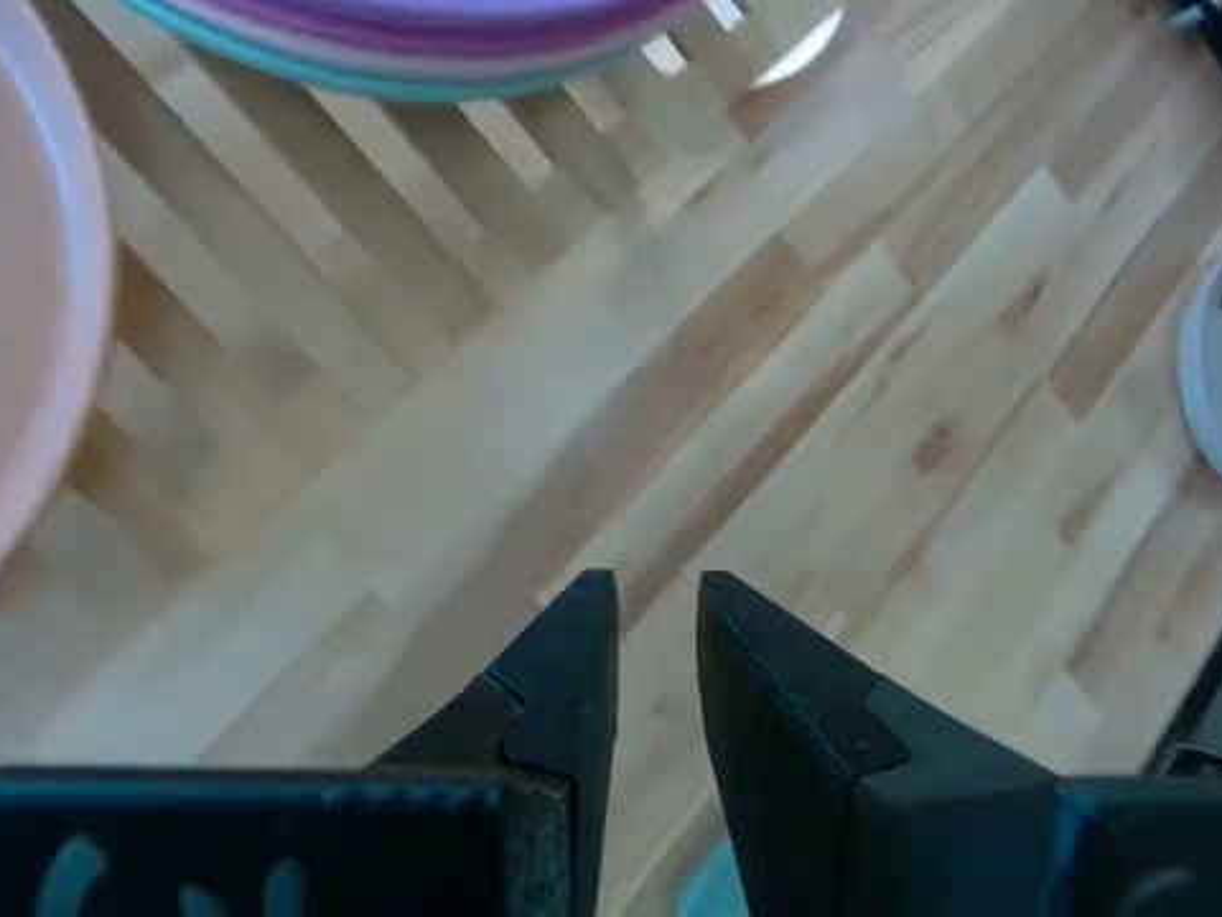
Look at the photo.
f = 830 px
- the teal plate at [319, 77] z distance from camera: 6.5 inches.
